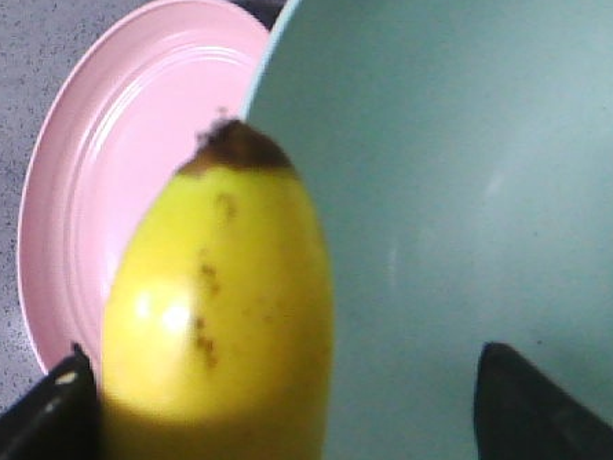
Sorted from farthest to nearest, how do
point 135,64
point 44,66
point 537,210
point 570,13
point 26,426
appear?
point 44,66 → point 135,64 → point 537,210 → point 570,13 → point 26,426

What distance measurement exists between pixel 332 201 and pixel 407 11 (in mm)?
61

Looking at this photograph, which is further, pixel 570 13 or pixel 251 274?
pixel 570 13

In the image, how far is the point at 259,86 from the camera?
0.188 m

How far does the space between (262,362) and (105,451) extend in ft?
0.097

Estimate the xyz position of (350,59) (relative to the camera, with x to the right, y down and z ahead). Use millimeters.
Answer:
(13, -50, 196)

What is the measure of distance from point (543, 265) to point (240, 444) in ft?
0.466

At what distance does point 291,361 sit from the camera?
0.094 meters

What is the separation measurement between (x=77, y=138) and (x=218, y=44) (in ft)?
0.373

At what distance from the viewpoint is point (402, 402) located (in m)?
0.198

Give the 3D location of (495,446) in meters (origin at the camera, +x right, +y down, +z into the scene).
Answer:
(0.029, 0.033, 0.107)

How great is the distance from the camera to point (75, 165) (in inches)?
14.73

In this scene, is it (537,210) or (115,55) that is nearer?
(537,210)

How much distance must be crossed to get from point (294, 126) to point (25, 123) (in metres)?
0.301

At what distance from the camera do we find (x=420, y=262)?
217mm

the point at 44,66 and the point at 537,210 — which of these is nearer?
the point at 537,210

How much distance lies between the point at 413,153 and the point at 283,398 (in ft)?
0.443

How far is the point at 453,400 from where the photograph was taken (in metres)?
0.202

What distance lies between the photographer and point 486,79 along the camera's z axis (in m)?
0.205

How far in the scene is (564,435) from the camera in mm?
84

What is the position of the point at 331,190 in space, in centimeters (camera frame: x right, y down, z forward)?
(0.8, -1.2, 21.2)

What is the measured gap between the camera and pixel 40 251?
0.365 m

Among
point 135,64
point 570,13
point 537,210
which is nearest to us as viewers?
point 570,13
